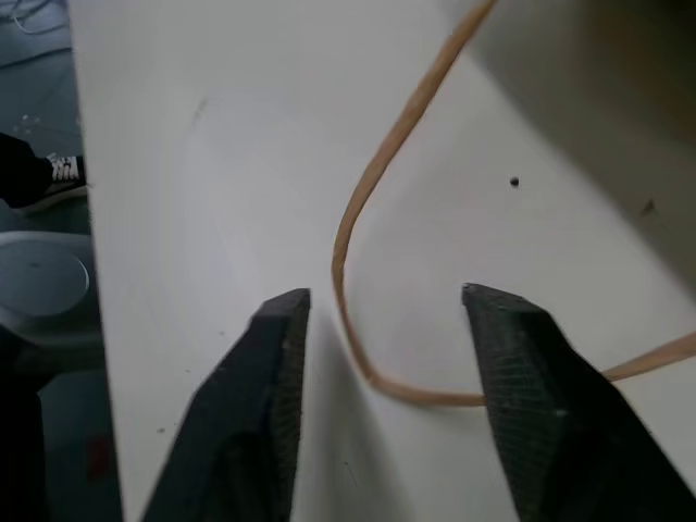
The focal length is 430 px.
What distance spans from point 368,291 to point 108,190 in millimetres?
103

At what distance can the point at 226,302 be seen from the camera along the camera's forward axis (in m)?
0.133

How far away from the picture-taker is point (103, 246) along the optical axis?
14.5 centimetres

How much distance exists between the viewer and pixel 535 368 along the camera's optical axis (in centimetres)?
6.7

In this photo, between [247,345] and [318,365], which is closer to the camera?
[247,345]

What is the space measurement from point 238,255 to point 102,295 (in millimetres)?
46

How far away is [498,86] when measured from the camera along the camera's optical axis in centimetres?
15.5

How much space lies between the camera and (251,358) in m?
0.070

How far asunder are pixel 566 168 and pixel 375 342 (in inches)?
3.47

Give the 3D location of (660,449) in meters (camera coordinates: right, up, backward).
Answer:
(0.046, -0.027, -0.062)

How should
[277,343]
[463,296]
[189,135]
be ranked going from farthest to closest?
[189,135]
[463,296]
[277,343]

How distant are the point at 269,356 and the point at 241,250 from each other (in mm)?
75

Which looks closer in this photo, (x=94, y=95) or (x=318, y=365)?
(x=318, y=365)

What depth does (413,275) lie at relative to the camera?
0.127 metres

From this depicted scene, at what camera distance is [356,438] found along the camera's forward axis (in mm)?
113

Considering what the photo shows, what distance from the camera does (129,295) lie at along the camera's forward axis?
13.8 cm

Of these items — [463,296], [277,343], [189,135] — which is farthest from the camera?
[189,135]

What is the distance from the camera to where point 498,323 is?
0.083 metres

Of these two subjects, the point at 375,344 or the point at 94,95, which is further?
the point at 94,95

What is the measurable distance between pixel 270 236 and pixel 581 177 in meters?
0.105

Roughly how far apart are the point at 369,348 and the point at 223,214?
0.068m

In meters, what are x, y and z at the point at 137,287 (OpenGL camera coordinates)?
(-0.066, -0.009, -0.139)

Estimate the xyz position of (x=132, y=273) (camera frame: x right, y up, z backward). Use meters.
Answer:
(-0.069, -0.004, -0.141)
